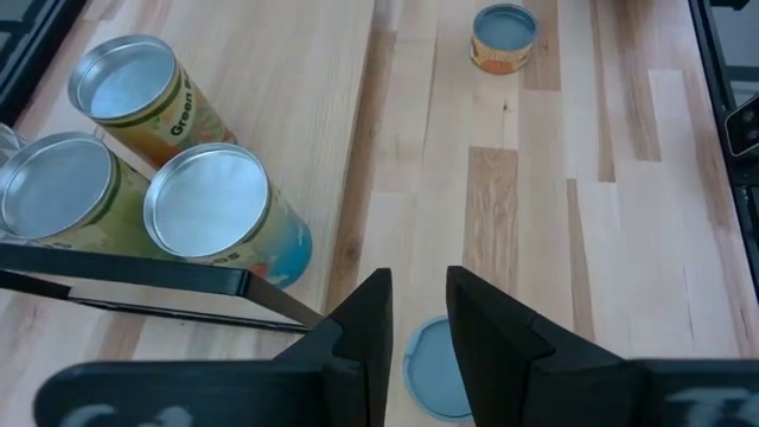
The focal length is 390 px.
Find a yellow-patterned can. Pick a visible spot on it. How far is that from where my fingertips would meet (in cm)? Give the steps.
Where the fingertips would meet: pixel (418, 284), depth ≈ 11.0 cm
Yellow-patterned can: pixel (504, 36), depth ≈ 38.9 cm
Ahead = object depth − fingertip depth = 38.9 − 11.0 = 27.9 cm
Right of the fingertips ≈ 11.3 cm
Down from the fingertips ≈ -20.4 cm
Straight-line distance = √(ahead² + right² + down²) = √(27.9² + 11.3² + (-20.4)²) = 36.4 cm
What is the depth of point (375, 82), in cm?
41.1
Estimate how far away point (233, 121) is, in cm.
35.0
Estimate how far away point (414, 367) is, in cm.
25.0
